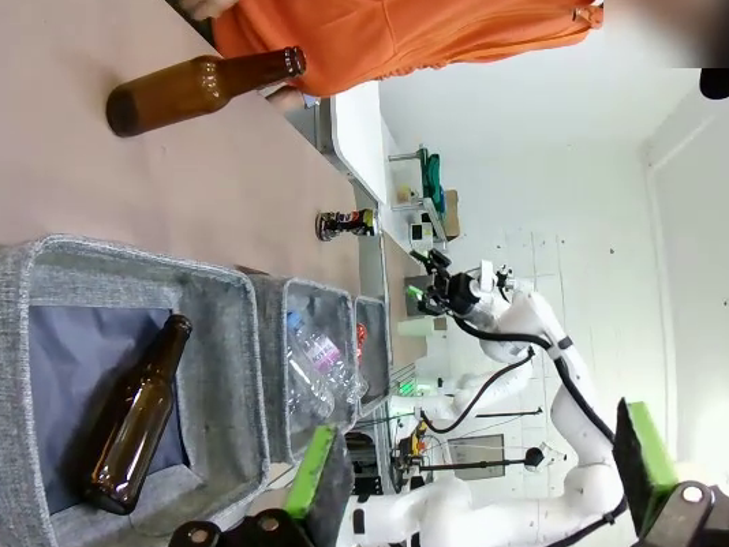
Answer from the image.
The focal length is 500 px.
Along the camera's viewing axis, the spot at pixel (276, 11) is 633 mm out.
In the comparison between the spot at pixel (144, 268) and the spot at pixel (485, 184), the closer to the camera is the spot at pixel (144, 268).
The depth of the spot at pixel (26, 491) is 215 mm.
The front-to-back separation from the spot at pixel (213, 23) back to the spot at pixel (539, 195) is 2933 mm.
